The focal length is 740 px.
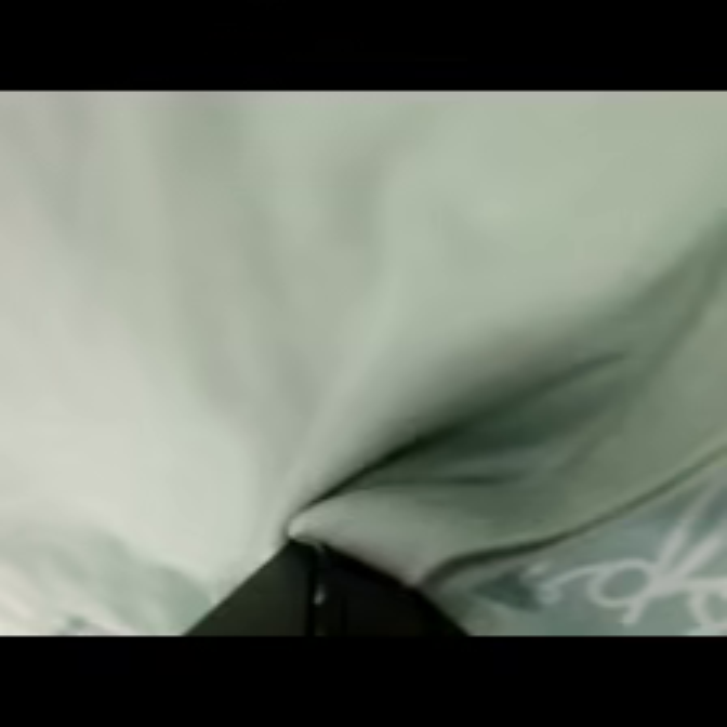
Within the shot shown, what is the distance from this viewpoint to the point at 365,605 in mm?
144
